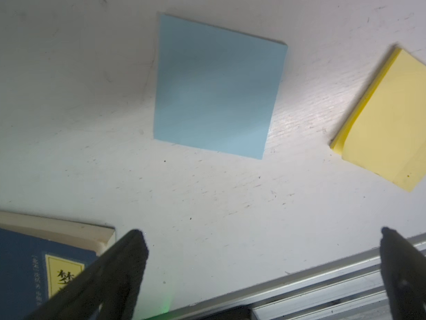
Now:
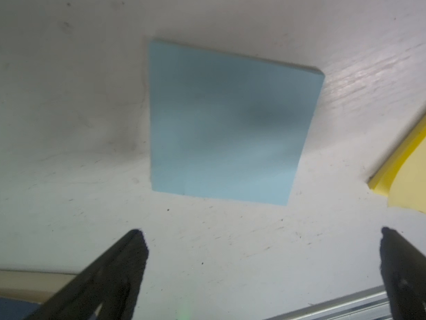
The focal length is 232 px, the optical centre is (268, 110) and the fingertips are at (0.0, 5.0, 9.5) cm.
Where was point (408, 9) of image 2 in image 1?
out of view
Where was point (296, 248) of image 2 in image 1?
[272, 207]
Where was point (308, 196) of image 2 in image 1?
[280, 154]
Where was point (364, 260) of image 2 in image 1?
[334, 226]
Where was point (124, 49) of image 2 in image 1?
[142, 22]
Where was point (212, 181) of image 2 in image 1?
[201, 136]
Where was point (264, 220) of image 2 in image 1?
[244, 177]
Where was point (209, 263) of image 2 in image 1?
[196, 219]
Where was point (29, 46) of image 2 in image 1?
[75, 16]
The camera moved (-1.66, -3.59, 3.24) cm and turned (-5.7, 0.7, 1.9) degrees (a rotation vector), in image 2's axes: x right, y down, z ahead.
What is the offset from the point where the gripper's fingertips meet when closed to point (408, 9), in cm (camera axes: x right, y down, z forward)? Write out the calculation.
In image 1: out of view, so can't triangulate
Depth by eye ~ 9.8 cm
Right of the camera ~ 6.0 cm
Down from the camera ~ -4.0 cm
From the fingertips = (right, down, depth) - fingertips = (6.0, -4.0, 9.8) - (0.0, 5.0, 9.5) = (6.0, -9.0, 0.3) cm
Would the fingertips close on that exact spot? no
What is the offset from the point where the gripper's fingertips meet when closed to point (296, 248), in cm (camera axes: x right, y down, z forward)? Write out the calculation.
In image 1: (272, 207)
Lens distortion: small
Corrected for the turn = (272, 207) rotated by (5.7, -0.7, -1.9) degrees = (272, 181)
Parallax in y = 181 - 248 = -67 px
Pixels from centre = 181 - 110 = 71 px
Depth = (focal length * move down - pixels from centre * move ahead) / parallax = (232 * (-3.59) - 71 * 3.24) / (-67) = (-832.88 - 230.04) / (-67) = -1062.92 / (-67) = 15.9 cm
Right of the camera ~ 1.9 cm
Down from the camera ~ 8.9 cm
From the fingertips = (right, down, depth) - fingertips = (1.9, 8.9, 15.9) - (0.0, 5.0, 9.5) = (1.9, 3.9, 6.4) cm
Would the fingertips close on that exact spot? no
